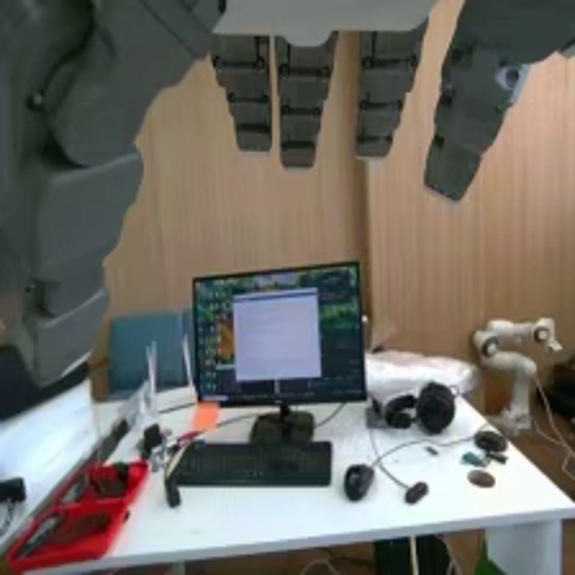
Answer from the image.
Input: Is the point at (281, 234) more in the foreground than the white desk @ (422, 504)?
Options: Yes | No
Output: No
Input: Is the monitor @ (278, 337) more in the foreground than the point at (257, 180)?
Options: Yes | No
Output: Yes
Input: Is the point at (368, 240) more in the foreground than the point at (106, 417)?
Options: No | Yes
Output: No
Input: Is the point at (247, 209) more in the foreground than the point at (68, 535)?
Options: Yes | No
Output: No
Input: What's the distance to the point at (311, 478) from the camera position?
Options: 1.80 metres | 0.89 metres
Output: 0.89 metres
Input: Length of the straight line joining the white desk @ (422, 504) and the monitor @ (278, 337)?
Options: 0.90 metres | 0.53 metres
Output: 0.53 metres
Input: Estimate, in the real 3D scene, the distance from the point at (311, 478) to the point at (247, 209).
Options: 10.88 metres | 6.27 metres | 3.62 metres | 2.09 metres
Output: 2.09 metres
